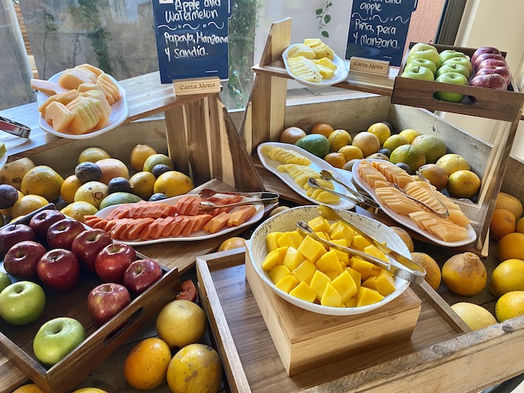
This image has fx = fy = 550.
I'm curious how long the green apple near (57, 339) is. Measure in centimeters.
9.0 centimetres
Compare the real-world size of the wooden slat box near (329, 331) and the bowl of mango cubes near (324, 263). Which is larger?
The bowl of mango cubes
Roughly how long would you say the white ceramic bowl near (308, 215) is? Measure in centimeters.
27.5 centimetres
